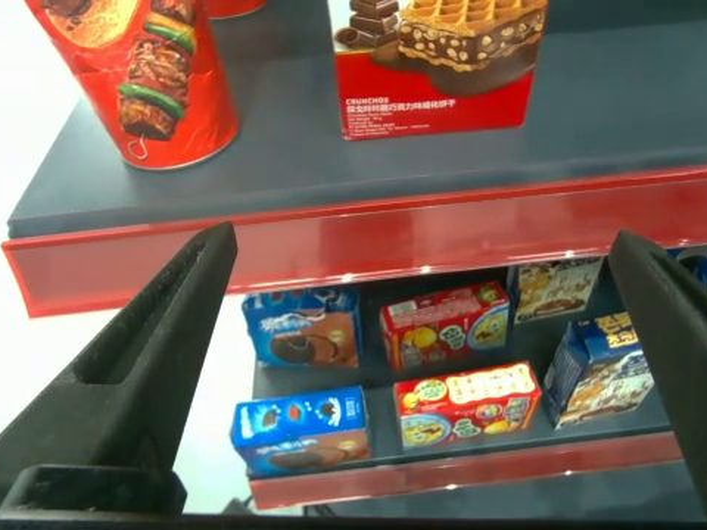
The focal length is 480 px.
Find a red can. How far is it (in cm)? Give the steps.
Pixel: (137, 49)
Endpoints: (85, 89), (216, 49)
Apparent size = √((216 − 85)² + (89 − 49)²) = 137 px
True size ≈ 6.3 cm
Depth = focal length × true size / apparent size = 480 × 6.3 / 137 = 22.1 cm
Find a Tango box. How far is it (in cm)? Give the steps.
Pixel: (435, 56)
Endpoints: (338, 69), (533, 69)
Apparent size = 533 − 338 = 195 px
True size ≈ 9.5 cm
Depth = focal length × true size / apparent size = 480 × 9.5 / 195 = 23.4 cm
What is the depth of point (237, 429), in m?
0.484
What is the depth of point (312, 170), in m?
0.245
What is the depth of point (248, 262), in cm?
23.8
